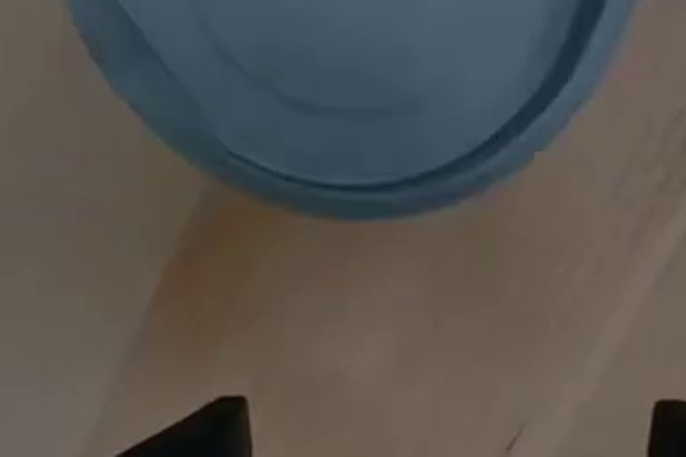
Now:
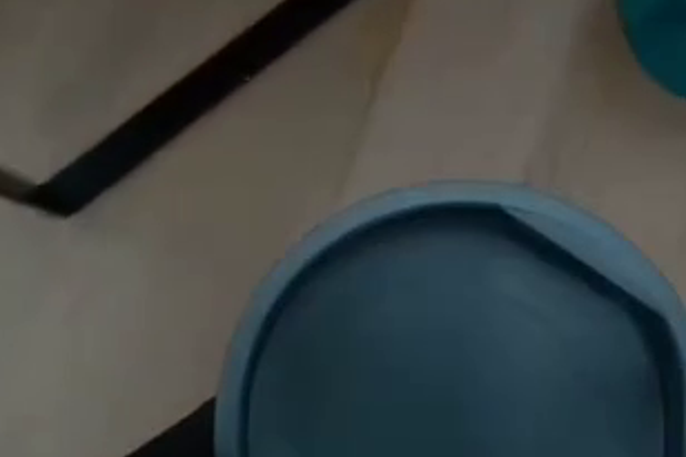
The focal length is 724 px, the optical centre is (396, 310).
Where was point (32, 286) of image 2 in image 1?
out of view
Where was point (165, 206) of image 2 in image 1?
out of view
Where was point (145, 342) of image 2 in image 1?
out of view
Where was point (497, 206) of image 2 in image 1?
moved
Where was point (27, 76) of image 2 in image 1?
out of view
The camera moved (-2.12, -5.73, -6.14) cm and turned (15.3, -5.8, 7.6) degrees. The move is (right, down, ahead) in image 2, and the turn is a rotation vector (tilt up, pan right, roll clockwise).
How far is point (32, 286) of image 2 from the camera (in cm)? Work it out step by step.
In image 1: out of view, so can't triangulate
Depth by eye ~ 19.2 cm
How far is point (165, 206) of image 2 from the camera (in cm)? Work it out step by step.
In image 1: out of view, so can't triangulate
Depth by eye ~ 19.6 cm
